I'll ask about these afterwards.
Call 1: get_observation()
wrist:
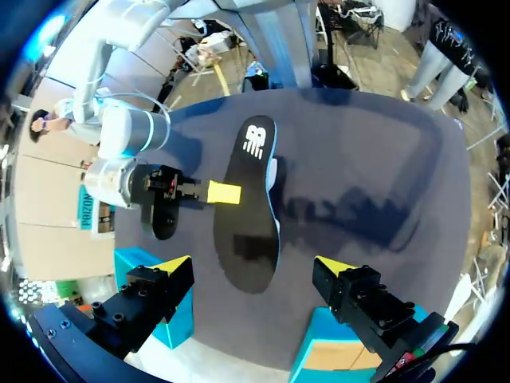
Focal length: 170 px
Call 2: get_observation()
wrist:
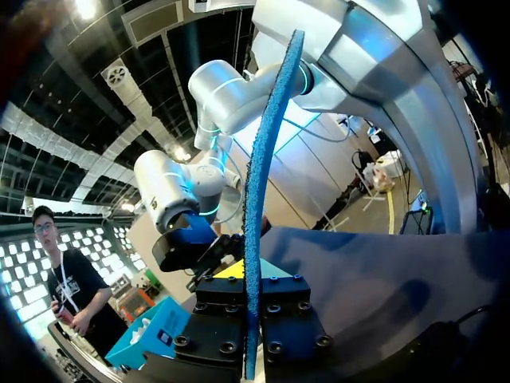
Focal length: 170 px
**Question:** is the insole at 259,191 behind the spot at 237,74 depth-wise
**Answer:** no

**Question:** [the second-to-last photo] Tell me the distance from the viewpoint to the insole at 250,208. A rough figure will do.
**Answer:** Looks like 0.21 m.

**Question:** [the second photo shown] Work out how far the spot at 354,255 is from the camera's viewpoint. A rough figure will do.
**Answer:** About 0.31 m from the camera.

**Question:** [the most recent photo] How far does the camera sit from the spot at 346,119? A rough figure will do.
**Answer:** About 2.32 m.

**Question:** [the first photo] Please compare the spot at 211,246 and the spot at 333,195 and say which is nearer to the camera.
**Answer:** The spot at 333,195 is in front.

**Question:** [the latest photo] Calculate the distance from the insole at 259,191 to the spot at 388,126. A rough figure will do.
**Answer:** Just about 0.60 m.

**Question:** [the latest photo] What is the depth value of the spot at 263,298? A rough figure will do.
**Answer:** That's 0.07 m.

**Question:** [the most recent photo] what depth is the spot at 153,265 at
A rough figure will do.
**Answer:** Close to 2.13 m.

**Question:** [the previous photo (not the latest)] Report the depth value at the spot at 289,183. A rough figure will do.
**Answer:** 0.43 m, roughly.

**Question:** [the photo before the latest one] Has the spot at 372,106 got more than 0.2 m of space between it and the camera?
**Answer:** yes

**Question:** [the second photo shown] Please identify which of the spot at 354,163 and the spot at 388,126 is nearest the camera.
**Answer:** That would be the spot at 388,126.

